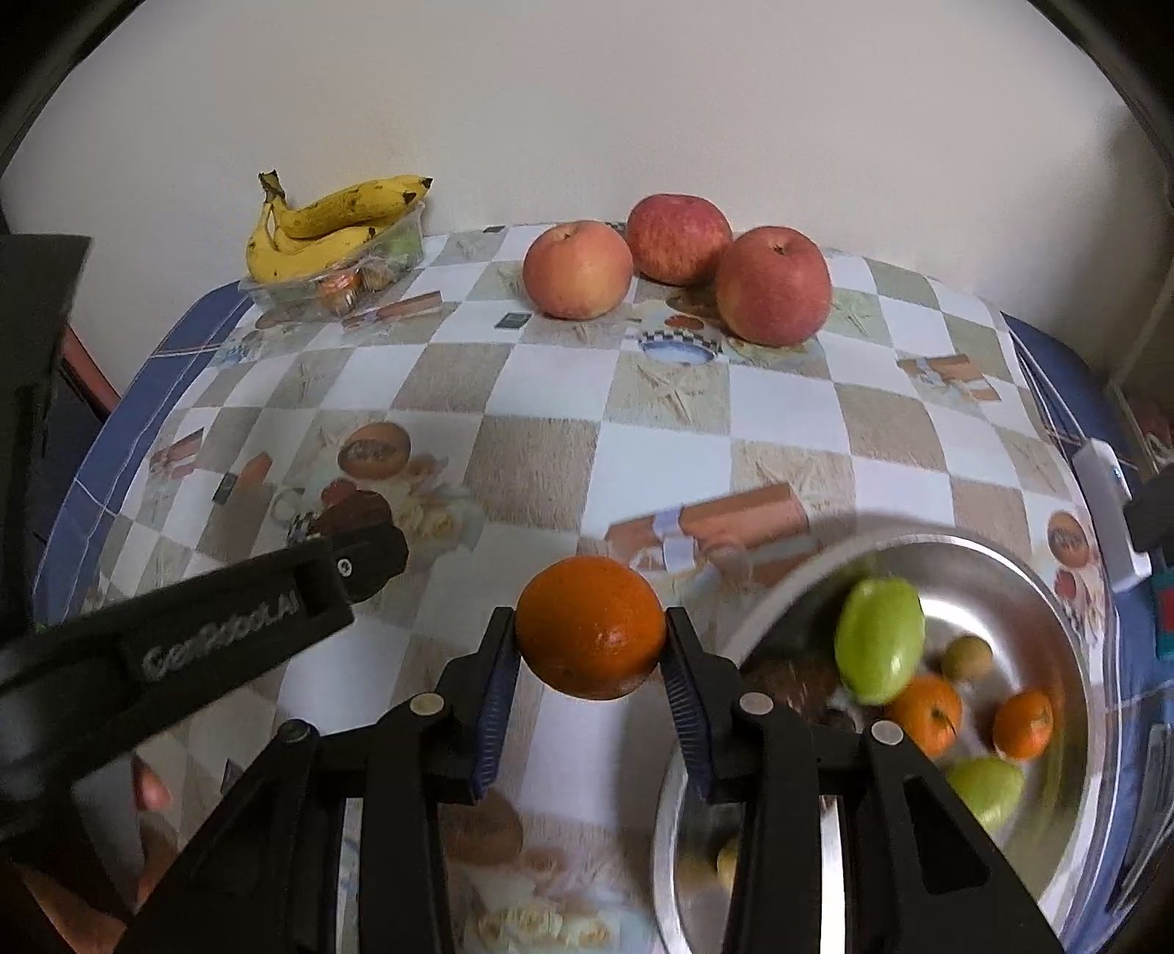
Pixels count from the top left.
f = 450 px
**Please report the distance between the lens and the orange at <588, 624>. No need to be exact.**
0.10 meters

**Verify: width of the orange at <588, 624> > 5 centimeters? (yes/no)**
no

